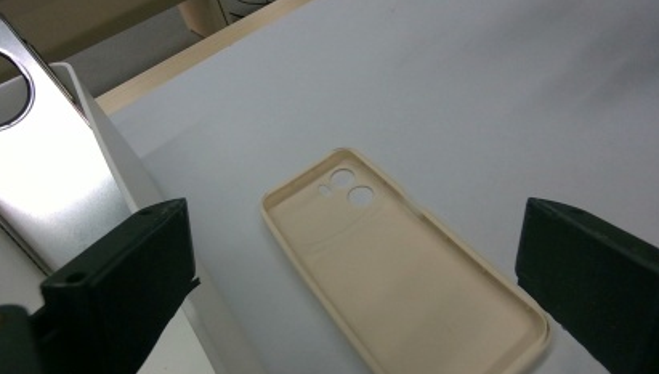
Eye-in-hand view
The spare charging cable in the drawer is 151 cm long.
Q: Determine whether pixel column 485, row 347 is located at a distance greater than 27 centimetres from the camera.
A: No.
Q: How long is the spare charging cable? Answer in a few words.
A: 151 cm
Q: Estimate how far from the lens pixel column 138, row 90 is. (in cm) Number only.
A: 42.2
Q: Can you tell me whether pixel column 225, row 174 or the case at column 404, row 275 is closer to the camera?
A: case at column 404, row 275
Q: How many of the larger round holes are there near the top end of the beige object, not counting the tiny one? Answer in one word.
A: Two
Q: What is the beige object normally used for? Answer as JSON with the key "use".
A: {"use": "protecting a phone"}
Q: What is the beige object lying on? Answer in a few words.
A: A pale grey tabletop
